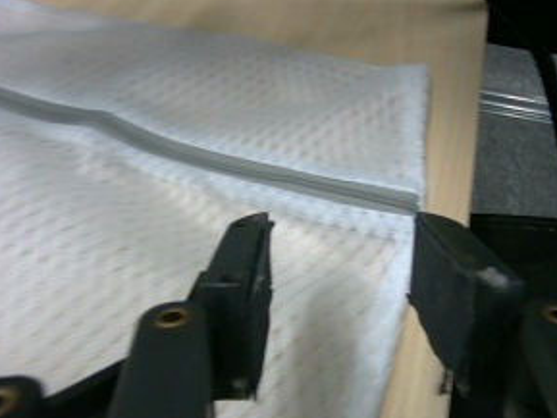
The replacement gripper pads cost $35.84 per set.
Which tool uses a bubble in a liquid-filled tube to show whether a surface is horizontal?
A spirit level uses a bubble to show whether a surface is horizontal.

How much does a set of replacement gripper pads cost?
A set of replacement gripper pads costs $35.84.

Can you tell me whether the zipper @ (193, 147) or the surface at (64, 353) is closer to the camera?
surface at (64, 353)

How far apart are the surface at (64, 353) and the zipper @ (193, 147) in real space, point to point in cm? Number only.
9.6

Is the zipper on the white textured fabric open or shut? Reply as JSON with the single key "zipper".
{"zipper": "shut"}

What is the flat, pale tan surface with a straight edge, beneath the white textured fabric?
A table or desk top

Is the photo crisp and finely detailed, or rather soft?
The photo is rather soft, with slightly blurred detail.

